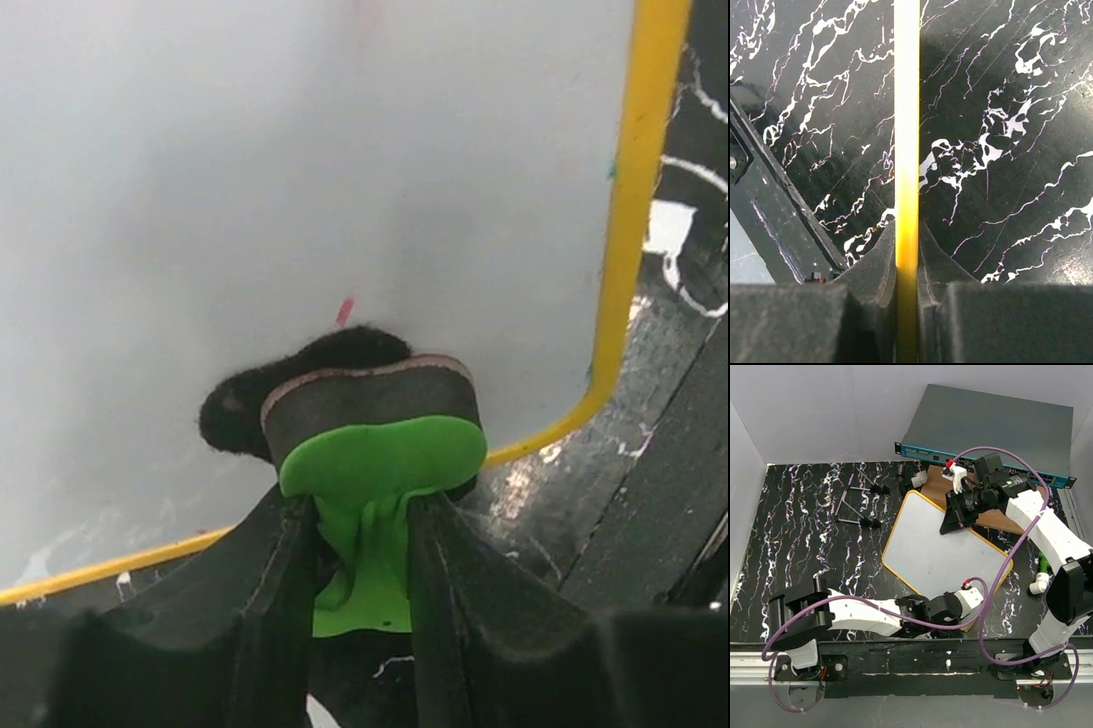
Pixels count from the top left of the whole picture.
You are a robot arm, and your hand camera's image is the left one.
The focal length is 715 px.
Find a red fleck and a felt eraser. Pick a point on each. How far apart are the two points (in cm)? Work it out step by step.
Red fleck: pixel (345, 310), depth ≈ 12.2 cm
Felt eraser: pixel (369, 412), depth ≈ 12.1 cm
Difference across the image ≈ 1.8 cm
Depth difference = 12.2 − 12.1 = 0.1 cm
Total distance = √(difference across the image² + depth difference²) = √(1.8² + 0.1²) = 1.8 cm
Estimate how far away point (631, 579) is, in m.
0.176
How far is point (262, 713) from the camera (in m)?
0.076
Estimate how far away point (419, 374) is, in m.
0.126
